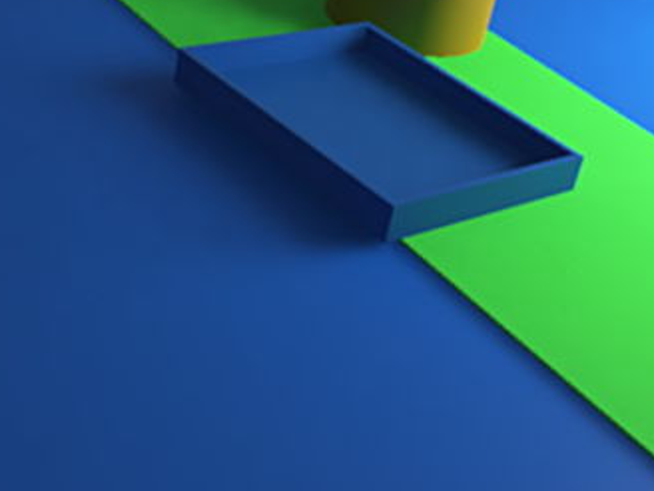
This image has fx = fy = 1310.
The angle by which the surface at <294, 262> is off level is 0°.
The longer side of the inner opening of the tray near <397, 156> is 17.8 centimeters.
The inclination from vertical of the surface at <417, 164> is 90°.
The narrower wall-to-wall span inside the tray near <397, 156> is 13.9 centimeters.
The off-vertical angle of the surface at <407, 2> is 0°.
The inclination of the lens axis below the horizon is 31°.
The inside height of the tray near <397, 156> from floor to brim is 1.7 centimeters.
